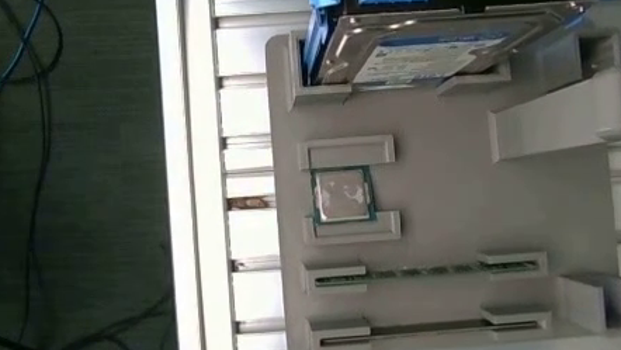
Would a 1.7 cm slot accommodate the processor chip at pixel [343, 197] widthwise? No
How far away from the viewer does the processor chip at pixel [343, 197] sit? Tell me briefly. The processor chip at pixel [343, 197] has a depth from the camera of 34.5 cm.
